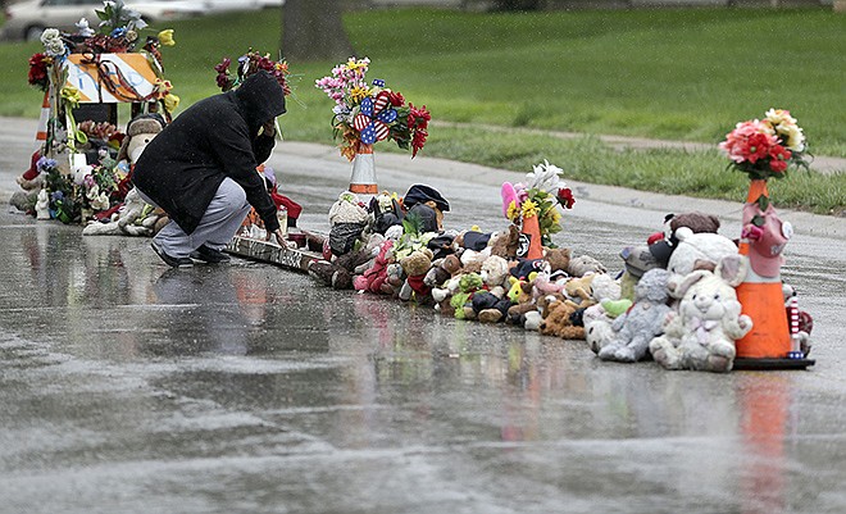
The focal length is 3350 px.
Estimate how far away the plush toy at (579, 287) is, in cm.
1817.2
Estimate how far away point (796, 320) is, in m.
16.48
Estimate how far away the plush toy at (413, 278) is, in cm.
2009.4
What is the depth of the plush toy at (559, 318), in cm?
1801.6
